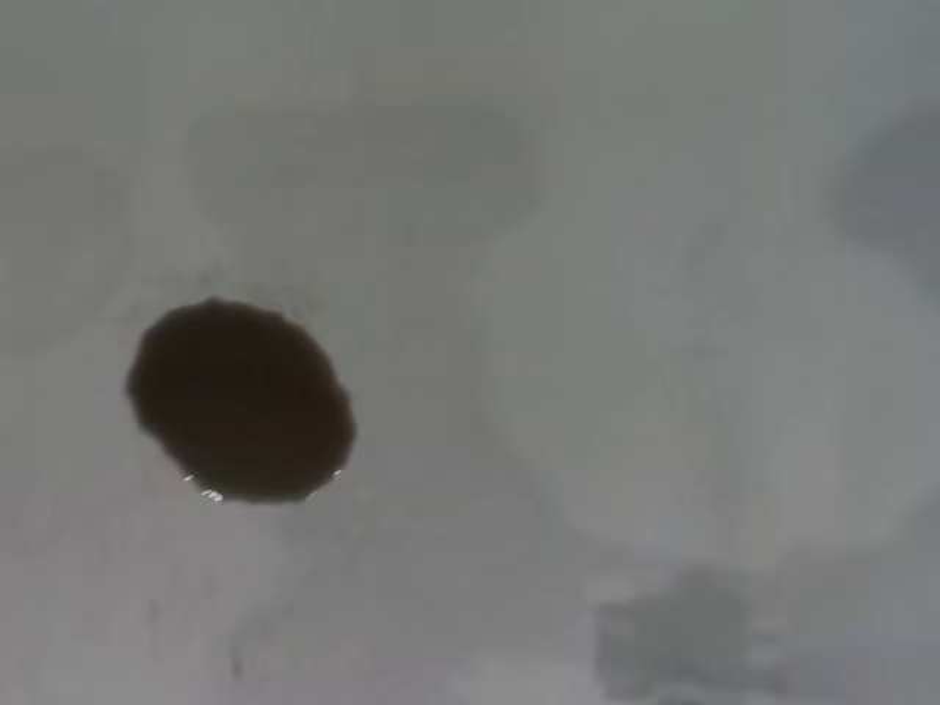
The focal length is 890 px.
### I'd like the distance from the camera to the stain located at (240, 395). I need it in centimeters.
I'd estimate 29.2 cm.

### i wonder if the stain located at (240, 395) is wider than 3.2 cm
Yes

